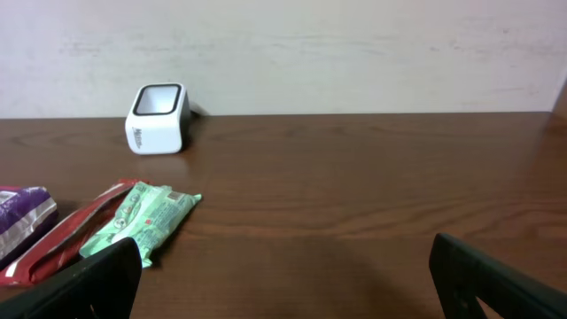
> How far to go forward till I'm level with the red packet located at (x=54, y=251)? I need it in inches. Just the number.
5.4
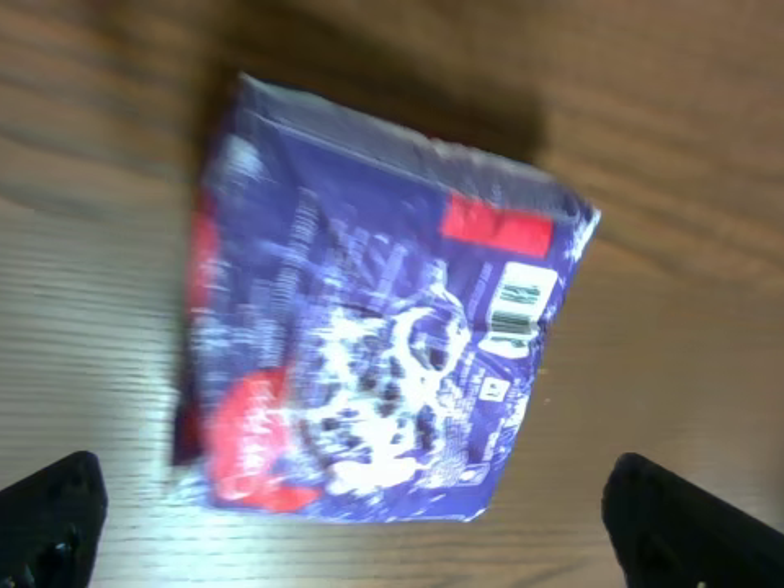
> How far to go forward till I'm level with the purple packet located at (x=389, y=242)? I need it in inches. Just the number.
2.6
